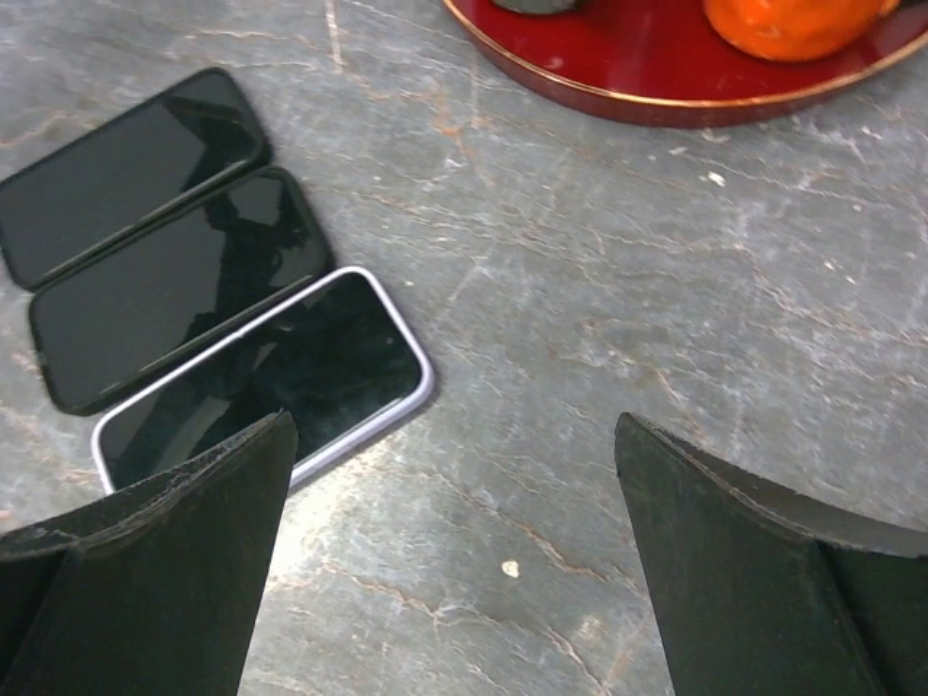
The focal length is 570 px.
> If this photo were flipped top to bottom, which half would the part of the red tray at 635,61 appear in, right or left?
right
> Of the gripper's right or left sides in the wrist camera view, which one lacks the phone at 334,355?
right
